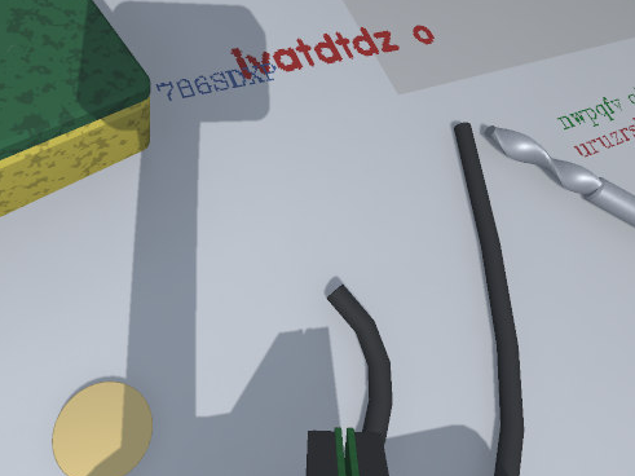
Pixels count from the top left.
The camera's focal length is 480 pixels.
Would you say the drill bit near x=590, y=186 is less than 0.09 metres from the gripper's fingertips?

No

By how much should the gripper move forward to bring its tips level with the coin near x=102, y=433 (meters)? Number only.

0.010

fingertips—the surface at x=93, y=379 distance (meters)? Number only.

0.060

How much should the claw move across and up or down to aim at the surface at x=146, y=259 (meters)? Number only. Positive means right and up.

[-0.050, 0.023]

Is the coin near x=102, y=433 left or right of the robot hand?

left

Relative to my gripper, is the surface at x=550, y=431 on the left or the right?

right

